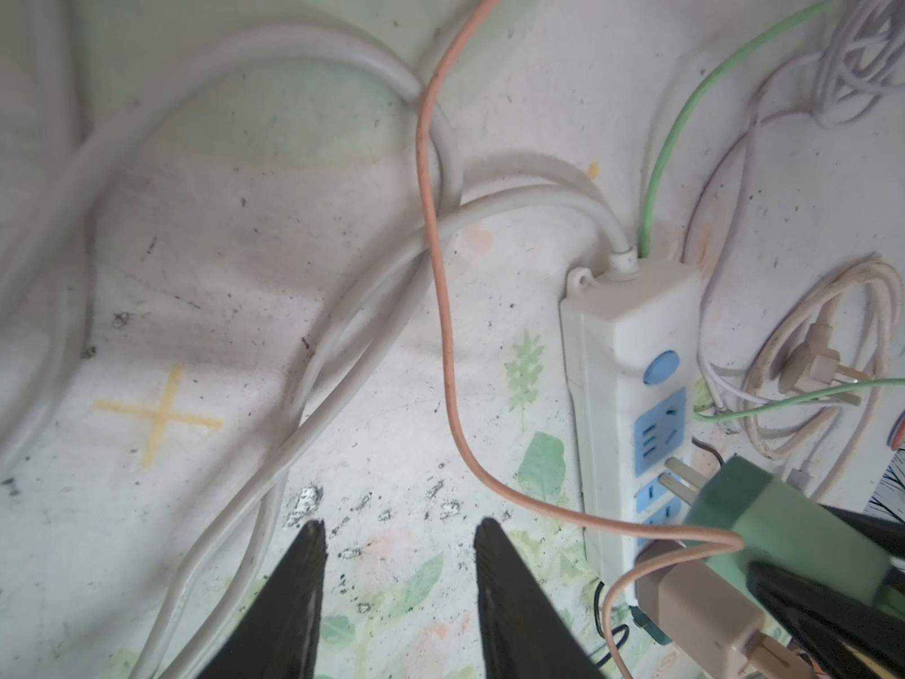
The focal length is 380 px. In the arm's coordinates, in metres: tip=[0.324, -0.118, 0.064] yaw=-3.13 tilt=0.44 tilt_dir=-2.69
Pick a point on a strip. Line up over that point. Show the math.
Strip: at (630, 329)
Where the gripper would land: (341, 432)
Offset right in the image ≈ 0.110 m
Offset up in the image ≈ 0.033 m
Image right, in the arm's axes = (cos(yaw), sin(yaw)) = (cos(-3.13), sin(-3.13)) = (-1.000, -0.012)
Image up, in the arm's axes = (-sin(yaw), cos(yaw)) = (0.012, -1.000)
Move = offset right · image right + offset up · image up = 0.110 · (-1.000, -0.012) + 0.033 · (0.012, -1.000) = (-0.110, -0.034) m
New position = tip + move = (0.324, -0.118) + (-0.110, -0.034) = (0.214, -0.152) m
Distance to move = √((-0.110)² + (-0.034)²) = 0.115 m
Lined up already (within 0.02 m)? 0.115 ≥ 0.02, so no
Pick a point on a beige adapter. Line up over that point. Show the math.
Beige adapter: at (696, 600)
Where the gripper would land: (341, 432)
Offset right in the image ≈ 0.155 m
Offset up in the image ≈ -0.093 m
Image right, in the arm's axes = (cos(yaw), sin(yaw)) = (cos(-3.13), sin(-3.13)) = (-1.000, -0.012)
Image up, in the arm's axes = (-sin(yaw), cos(yaw)) = (0.012, -1.000)
Move = offset right · image right + offset up · image up = 0.155 · (-1.000, -0.012) + (-0.093) · (0.012, -1.000) = (-0.156, 0.091) m
New position = tip + move = (0.324, -0.118) + (-0.156, 0.091) = (0.168, -0.027) m
Distance to move = √((-0.156)² + 0.091²) = 0.181 m
Lined up already (within 0.02 m)? 0.181 ≥ 0.02, so no
